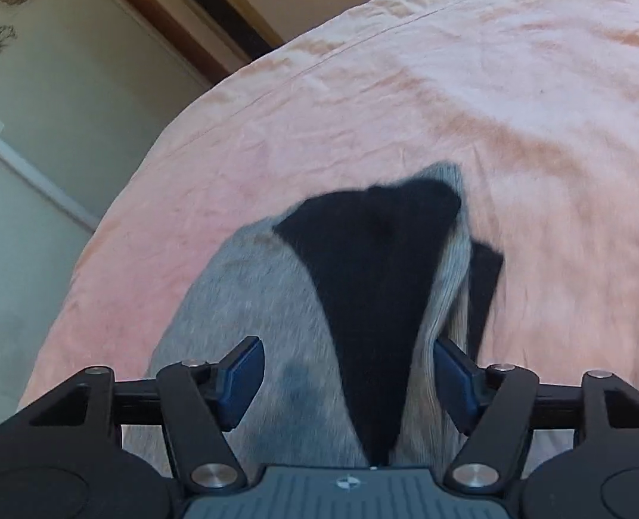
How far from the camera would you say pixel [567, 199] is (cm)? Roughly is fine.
18 centimeters from the camera.
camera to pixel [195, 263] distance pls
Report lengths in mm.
It's about 393 millimeters away.
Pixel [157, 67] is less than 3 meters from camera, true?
yes
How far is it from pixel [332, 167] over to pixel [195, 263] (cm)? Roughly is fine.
Around 16 centimeters, point to point.
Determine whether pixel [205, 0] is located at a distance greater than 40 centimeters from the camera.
yes
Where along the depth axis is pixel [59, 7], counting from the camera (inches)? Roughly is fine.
Pixel [59, 7] sits about 40 inches away.
